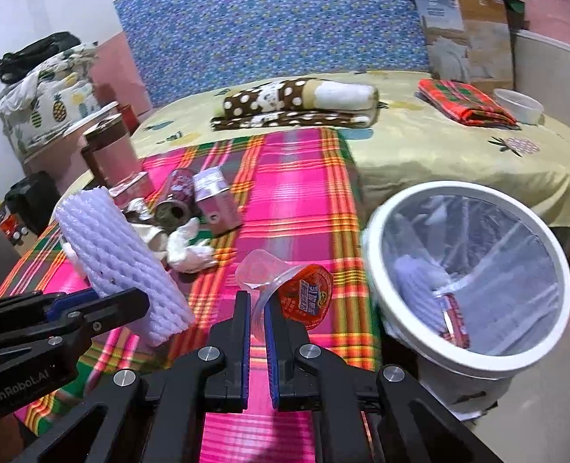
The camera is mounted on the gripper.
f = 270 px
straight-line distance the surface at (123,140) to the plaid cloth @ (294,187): 33.6 centimetres
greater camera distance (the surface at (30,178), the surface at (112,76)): The surface at (112,76)
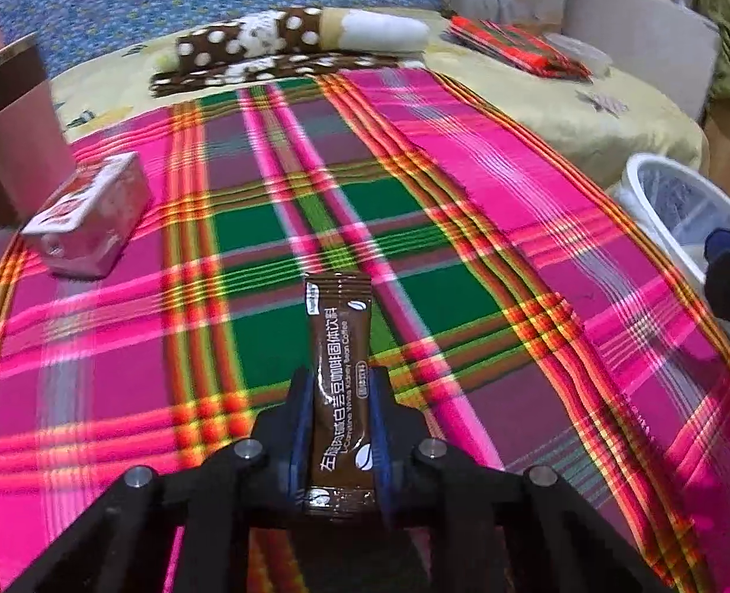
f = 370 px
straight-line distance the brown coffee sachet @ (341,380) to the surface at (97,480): 10.1 centimetres
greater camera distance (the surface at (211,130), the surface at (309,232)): The surface at (211,130)
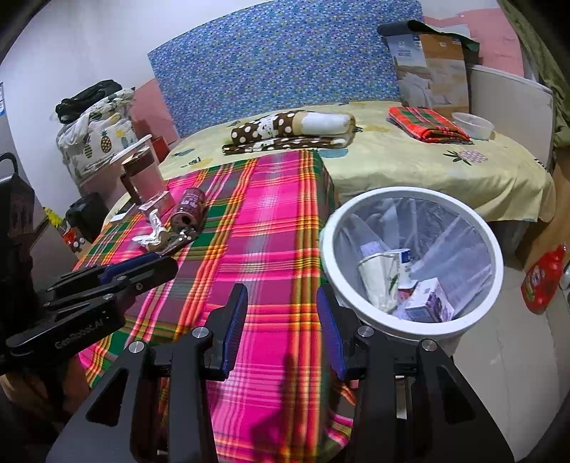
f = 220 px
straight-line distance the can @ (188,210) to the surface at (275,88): 125.2 centimetres
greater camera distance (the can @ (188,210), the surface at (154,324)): The can @ (188,210)
